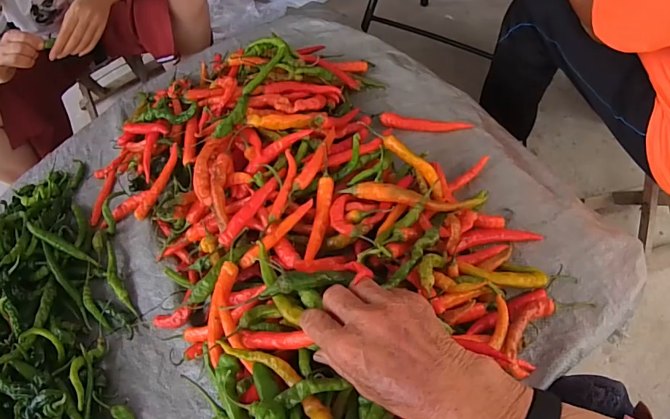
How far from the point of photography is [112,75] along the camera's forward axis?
1314mm

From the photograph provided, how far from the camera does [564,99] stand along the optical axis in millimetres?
1143

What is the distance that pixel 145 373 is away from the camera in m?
0.437

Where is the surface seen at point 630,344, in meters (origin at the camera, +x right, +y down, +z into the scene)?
(0.611, 0.282, 0.763)

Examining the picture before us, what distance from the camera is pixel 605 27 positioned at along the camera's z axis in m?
0.498

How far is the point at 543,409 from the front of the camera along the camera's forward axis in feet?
0.824

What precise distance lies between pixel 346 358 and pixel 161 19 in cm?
75.1

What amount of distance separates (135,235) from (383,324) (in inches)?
15.94

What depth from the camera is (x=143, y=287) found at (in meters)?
0.499

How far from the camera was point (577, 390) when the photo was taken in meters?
0.312

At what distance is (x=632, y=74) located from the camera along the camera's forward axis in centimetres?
58.8

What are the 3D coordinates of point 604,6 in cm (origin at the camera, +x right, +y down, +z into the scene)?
(33.6, -28.8, 48.0)

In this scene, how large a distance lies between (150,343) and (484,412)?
1.199ft

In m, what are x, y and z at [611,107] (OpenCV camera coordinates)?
(0.439, -0.182, 0.624)

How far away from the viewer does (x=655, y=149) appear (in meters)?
0.583
